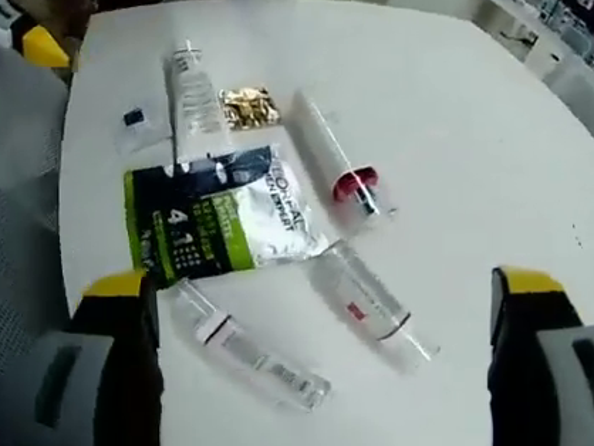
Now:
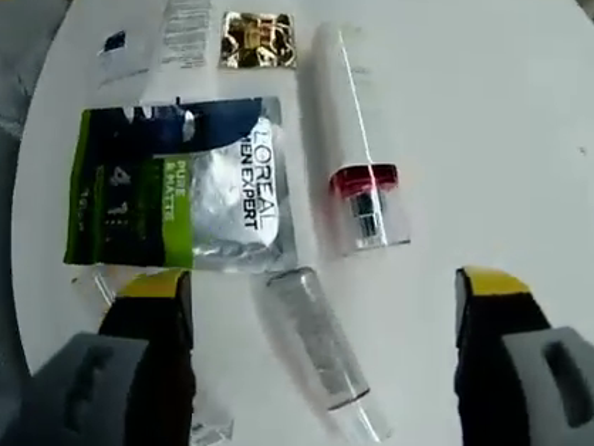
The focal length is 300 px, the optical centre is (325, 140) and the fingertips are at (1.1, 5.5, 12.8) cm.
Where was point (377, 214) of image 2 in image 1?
[370, 201]
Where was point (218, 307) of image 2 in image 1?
[282, 291]
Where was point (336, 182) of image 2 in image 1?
[338, 189]
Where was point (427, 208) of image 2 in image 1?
[404, 189]
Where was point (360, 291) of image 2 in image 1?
[375, 253]
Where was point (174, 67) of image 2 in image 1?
[197, 132]
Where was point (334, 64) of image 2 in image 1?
[316, 114]
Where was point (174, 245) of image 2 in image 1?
[236, 255]
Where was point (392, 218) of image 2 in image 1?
[381, 198]
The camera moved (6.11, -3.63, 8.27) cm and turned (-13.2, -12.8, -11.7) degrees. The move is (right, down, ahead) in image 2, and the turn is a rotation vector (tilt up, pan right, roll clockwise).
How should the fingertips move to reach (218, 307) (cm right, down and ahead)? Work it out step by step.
Same point in image 1: (282, 291)
Lens distortion: too large to triangulate
Estimated depth ≈ 14.7 cm
Right of the camera ≈ -6.3 cm
Down from the camera ≈ 9.8 cm
Offset = (right, down, depth) − fingertips = (-6.3, 9.8, 14.7) − (1.1, 5.5, 12.8) = (-7.4, 4.3, 1.9) cm
If I closed now, would that point be between the fingertips? no
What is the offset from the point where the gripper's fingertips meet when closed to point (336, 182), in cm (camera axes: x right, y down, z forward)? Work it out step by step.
Same point in image 1: (338, 189)
Lens distortion: small
With the camera's turn undone = (338, 189) rotated by (13.2, 12.8, 11.7) degrees = (403, 129)
Disparity in x = 403 − 336 = 67 px
Pixels from centre = 403 − 325 = 78 px
Depth = (focal length × move right − pixels from centre × move ahead) ÷ disparity = (300 × 6.11 − 78 × 8.27) ÷ 67 = (1833 − 645.06) ÷ 67 = 1187.94 ÷ 67 = 17.7 cm
Right of the camera = (x − centre x) × depth ÷ focal length = (336 − 325) × 17.7 ÷ 300 = 0.6 cm
Down from the camera = (y − centre y) × depth ÷ focal length = (182 − 140) × 17.7 ÷ 300 = 2.5 cm
Offset = (right, down, depth) − fingertips = (0.6, 2.5, 17.7) − (1.1, 5.5, 12.8) = (-0.5, -3.0, 4.9) cm
If I closed now, would that point be between the fingertips? no
